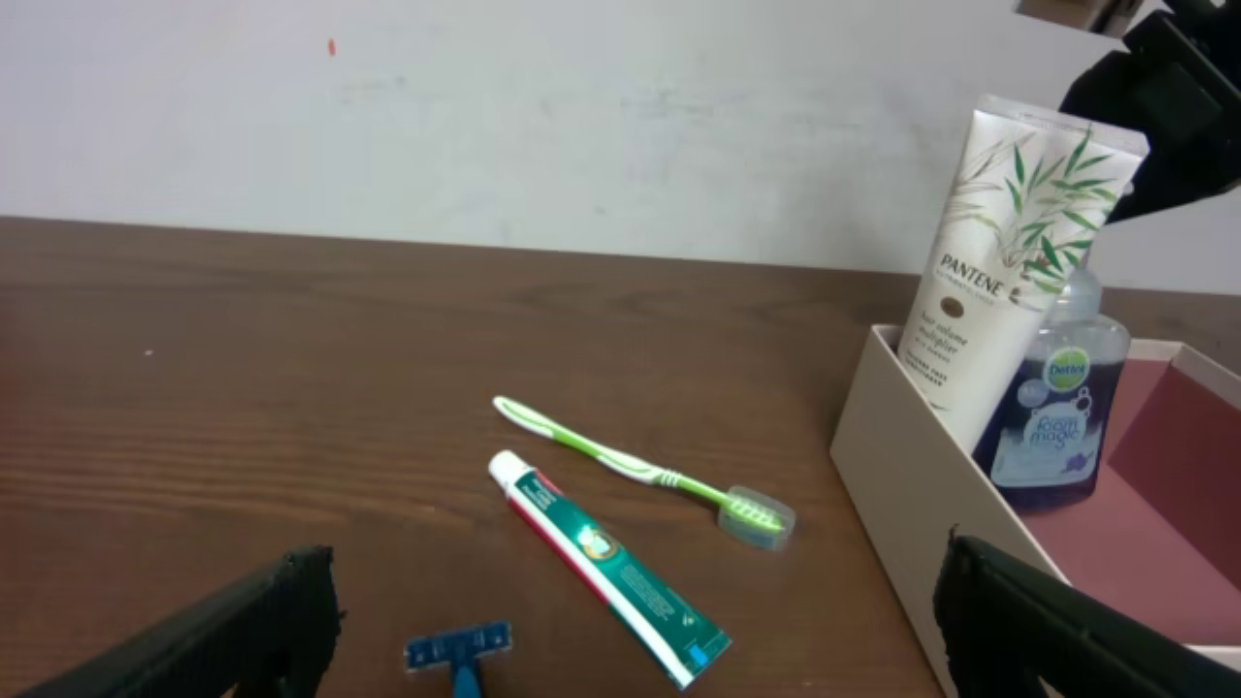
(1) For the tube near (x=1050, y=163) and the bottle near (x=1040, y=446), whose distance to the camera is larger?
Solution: bottle
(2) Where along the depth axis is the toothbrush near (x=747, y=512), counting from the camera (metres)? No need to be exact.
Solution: 0.32
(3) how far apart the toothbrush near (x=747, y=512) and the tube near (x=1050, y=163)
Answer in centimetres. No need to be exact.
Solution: 20
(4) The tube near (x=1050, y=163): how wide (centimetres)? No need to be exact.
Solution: 6
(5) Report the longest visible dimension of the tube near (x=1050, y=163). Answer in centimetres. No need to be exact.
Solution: 13
